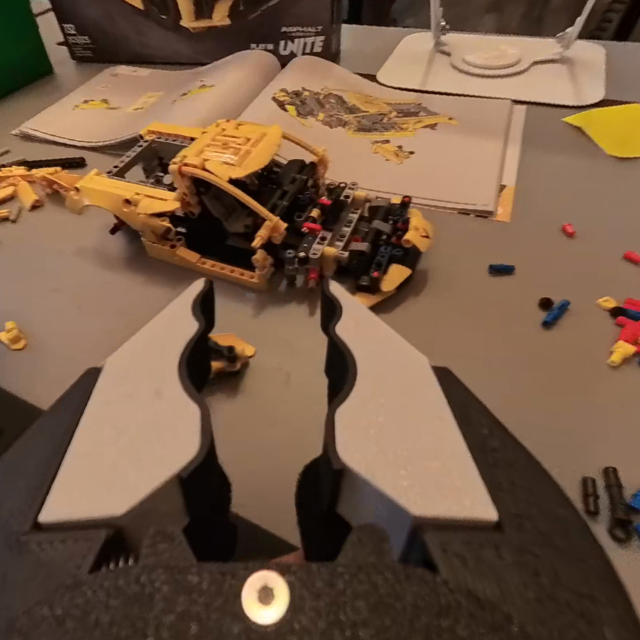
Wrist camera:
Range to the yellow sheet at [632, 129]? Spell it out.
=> thirty-nine centimetres
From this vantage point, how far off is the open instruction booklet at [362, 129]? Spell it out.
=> forty centimetres
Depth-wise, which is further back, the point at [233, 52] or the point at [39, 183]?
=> the point at [233, 52]
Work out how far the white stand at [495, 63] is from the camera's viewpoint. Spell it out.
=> forty-seven centimetres
